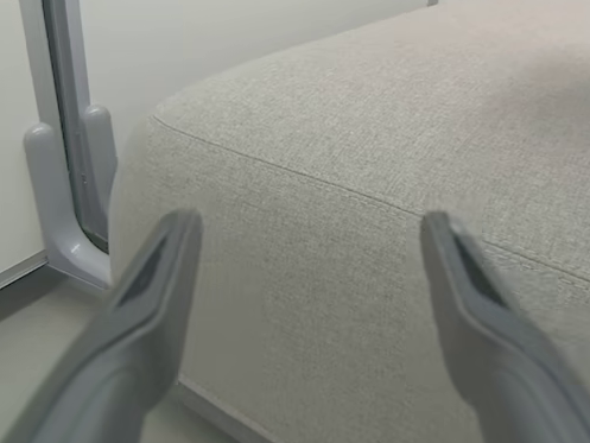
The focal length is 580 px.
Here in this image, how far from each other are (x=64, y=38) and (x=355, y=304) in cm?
51.0

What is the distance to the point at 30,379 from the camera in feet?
2.197

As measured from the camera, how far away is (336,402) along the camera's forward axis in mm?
396

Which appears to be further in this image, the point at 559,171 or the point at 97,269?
the point at 97,269

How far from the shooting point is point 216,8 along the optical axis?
855 mm

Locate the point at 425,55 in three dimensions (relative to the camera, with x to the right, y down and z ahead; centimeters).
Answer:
(11.8, -15.1, 50.9)

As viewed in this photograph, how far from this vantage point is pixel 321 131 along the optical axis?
1.311 feet

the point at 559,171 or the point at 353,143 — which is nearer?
the point at 559,171

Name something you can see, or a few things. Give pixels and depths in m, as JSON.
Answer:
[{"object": "grey sofa", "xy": [519, 170], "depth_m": 0.341}]

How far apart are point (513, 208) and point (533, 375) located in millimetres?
274

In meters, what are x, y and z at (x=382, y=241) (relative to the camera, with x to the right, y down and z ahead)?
(0.052, 0.012, 0.342)

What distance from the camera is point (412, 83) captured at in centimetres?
44.7

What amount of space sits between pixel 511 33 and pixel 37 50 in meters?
0.515

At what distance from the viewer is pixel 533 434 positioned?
6.4 centimetres

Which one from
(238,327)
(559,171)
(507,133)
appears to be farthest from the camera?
(238,327)

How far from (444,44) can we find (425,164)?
0.757 ft

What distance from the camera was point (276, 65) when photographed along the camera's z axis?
505 millimetres

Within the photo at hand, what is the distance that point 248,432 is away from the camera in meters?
0.506
